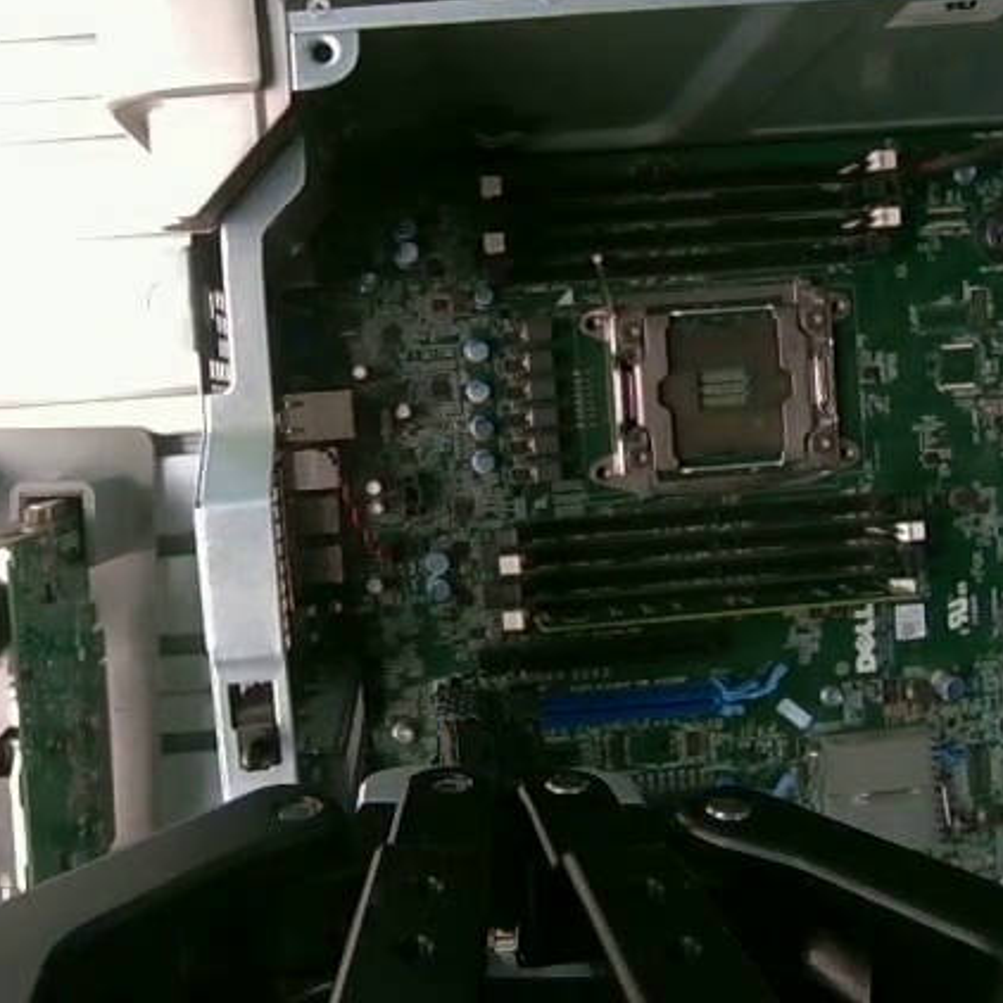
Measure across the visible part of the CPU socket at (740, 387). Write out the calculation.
True span ≈ 8.4 cm
Opposite edges: (610, 397), (833, 380)
Span in pixels = √((833 - 610)² + (397 - 380)²) = 224 px
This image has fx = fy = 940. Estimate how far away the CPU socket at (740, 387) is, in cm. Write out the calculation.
Distance from the camera = focal length × true span / span in pixels = 940 × 8.4 / 224 = 35.2 cm
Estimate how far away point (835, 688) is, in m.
0.35
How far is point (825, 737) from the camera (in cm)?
35.4
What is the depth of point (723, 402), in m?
0.35
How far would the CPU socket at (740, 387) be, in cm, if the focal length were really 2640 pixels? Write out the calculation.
Distance from the camera = focal length × true span / span in pixels = 2640 × 8.4 / 224 = 99.0 cm
